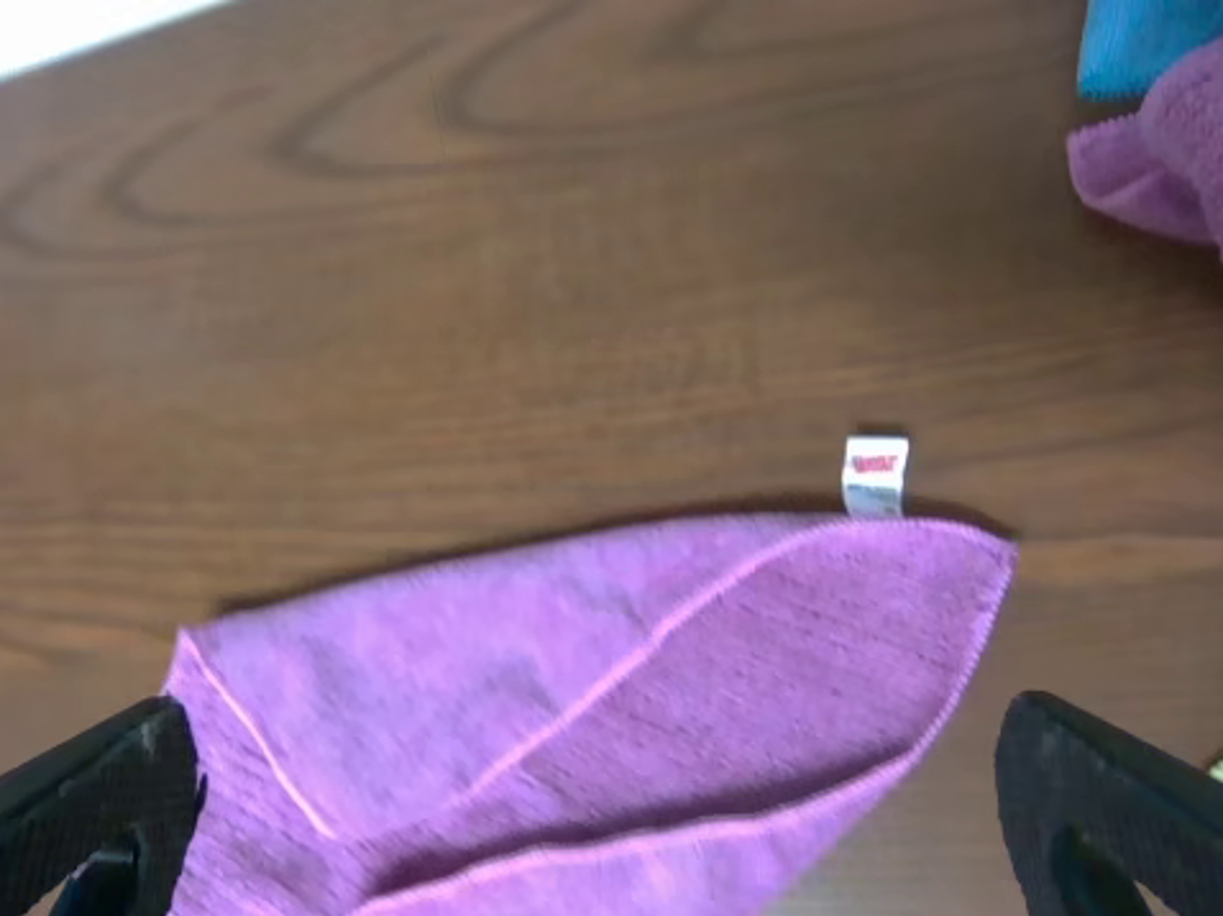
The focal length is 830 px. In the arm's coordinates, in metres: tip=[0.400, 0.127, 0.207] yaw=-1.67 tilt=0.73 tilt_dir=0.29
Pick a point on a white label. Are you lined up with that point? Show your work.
White label: at (878, 451)
Where the gripper would land, going straight down: (779, 693)
Offset right in the image ≈ 0.039 m
Offset up in the image ≈ 0.084 m
Image right, in the arm's axes = (cos(yaw), sin(yaw)) = (cos(-1.67), sin(-1.67)) = (-0.099, -0.995)
Image up, in the arm's axes = (-sin(yaw), cos(yaw)) = (0.995, -0.099)
Move = offset right × image right + offset up × image up = 0.039 × (-0.099, -0.995) + 0.084 × (0.995, -0.099) = (0.080, -0.047) m
New position = tip + move = (0.400, 0.127) + (0.080, -0.047) = (0.480, 0.080) m
Length of the move = √(0.080² + (-0.047)²) = 0.093 m
Lined up (within 0.02 m)? 0.093 ≥ 0.02, so no
